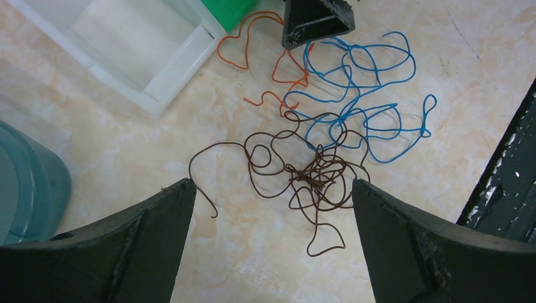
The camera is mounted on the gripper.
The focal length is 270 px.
Q1. Which side should I shove the translucent teal plastic tub at [34, 173] from, left or right, so it slides out of the frame across the more distant side edge?
A1. Left.

Q2. If each half of the frame held a separate inventory, which half's inventory, right or left, would be missing the white bin at [142, 42]?
A2. Right.

Q3. Which image half, right or left, should the arm drop a lid in so it is on the other side from the part of the white bin at [142, 42]?
A3. Right.

